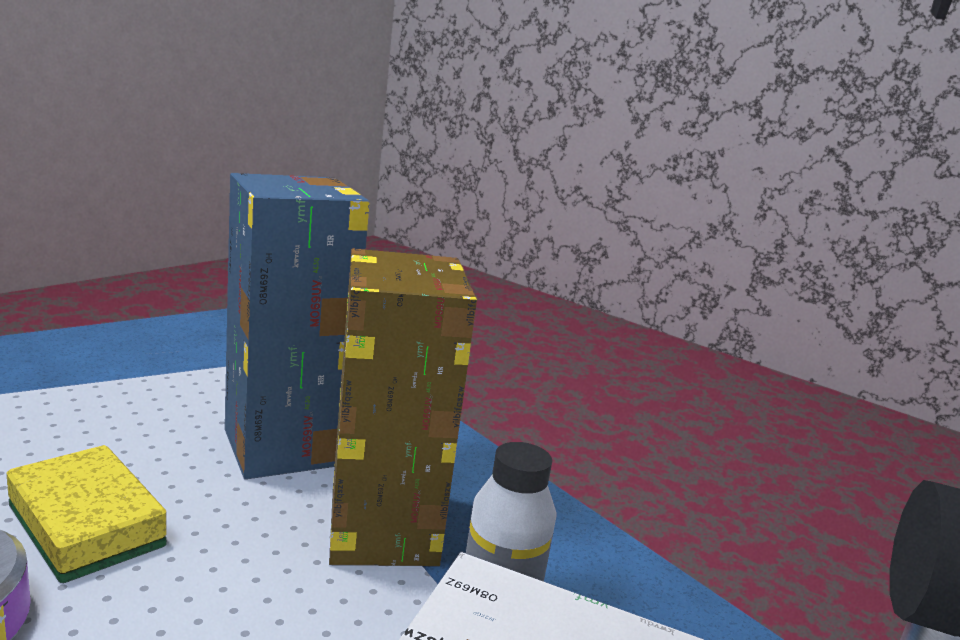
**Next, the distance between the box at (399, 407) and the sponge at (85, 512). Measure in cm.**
18.7 cm

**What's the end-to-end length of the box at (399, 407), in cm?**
18.8 cm

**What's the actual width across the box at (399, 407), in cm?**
6.8 cm

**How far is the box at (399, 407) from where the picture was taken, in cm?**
42.1 cm

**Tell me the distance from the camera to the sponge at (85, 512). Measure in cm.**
42.7 cm

